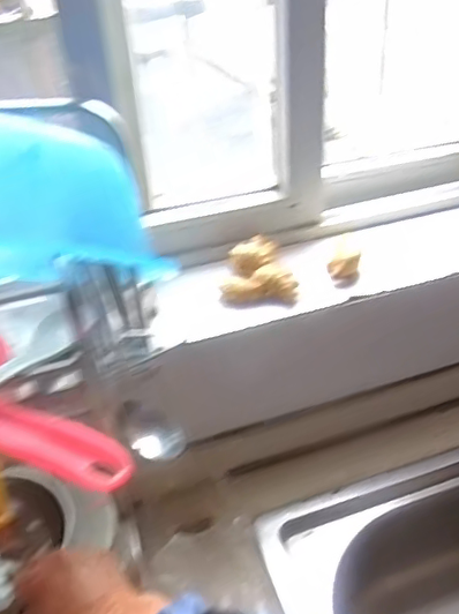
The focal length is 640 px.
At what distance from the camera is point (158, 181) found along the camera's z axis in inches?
32.85

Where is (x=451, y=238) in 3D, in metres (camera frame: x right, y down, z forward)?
(0.373, -0.116, 1.061)

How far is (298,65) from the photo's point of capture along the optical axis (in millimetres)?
705

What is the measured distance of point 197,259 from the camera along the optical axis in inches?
33.36

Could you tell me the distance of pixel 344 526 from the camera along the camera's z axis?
2.509ft

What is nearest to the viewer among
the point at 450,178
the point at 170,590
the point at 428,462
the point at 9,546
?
the point at 9,546

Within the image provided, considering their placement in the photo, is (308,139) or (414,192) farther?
(414,192)

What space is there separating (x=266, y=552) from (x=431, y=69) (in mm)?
737

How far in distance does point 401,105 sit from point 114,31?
1.801ft

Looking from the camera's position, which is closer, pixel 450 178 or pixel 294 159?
pixel 294 159

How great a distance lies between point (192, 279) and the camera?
760 millimetres

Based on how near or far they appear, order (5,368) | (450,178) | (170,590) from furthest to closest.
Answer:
(450,178) > (170,590) > (5,368)

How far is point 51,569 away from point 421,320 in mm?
747

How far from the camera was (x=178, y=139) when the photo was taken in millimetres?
836

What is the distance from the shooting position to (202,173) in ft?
2.78

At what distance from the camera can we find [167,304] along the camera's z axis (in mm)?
735

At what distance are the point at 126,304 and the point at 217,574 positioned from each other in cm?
29.4

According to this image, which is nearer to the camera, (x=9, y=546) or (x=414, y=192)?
(x=9, y=546)

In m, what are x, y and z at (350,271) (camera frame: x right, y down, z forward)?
(0.146, -0.043, 0.769)

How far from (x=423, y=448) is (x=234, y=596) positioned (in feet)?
1.08

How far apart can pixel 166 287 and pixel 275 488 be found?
28.2 centimetres

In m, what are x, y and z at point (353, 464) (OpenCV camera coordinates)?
(0.161, 0.203, 0.838)

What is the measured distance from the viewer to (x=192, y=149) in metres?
0.84
